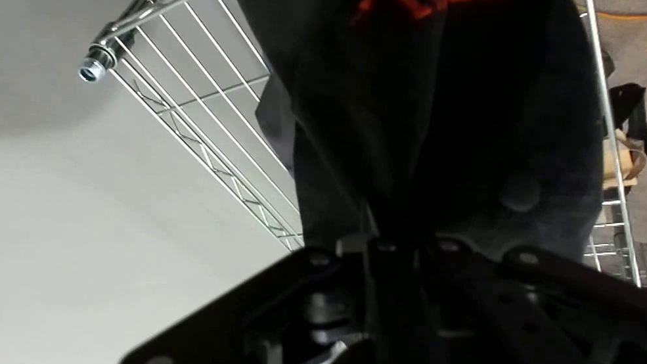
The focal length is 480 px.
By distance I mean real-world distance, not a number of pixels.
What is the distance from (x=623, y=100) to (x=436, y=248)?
83.1 cm

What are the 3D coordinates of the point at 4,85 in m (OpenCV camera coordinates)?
(-0.458, -0.139, 0.677)

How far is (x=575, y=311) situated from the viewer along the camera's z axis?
0.369 ft

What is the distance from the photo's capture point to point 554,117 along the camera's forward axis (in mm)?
169

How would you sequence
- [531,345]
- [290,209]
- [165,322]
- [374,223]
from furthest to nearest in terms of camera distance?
[165,322] → [290,209] → [374,223] → [531,345]

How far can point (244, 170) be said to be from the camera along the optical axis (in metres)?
0.564

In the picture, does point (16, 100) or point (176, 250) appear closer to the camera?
point (16, 100)

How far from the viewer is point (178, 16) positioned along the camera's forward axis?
41.0cm

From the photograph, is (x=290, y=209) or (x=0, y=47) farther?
(x=0, y=47)

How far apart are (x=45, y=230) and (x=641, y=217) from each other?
1.974m

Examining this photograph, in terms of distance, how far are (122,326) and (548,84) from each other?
72.9 centimetres

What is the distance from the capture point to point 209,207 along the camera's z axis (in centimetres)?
89.9

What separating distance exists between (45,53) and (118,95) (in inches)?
4.84

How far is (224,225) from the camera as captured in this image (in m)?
0.917

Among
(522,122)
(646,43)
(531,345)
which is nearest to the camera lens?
(531,345)

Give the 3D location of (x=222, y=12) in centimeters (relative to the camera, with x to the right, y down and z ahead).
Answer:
(-8.5, -14.1, 40.0)

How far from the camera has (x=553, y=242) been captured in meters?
0.172

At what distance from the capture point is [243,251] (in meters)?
0.941

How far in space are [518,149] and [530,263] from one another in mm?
61

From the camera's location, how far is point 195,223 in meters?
0.869

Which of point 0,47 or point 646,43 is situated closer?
point 0,47

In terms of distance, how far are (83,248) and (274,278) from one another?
2.284 ft

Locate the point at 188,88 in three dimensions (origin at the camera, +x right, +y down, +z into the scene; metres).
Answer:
(-0.133, -0.092, 0.468)
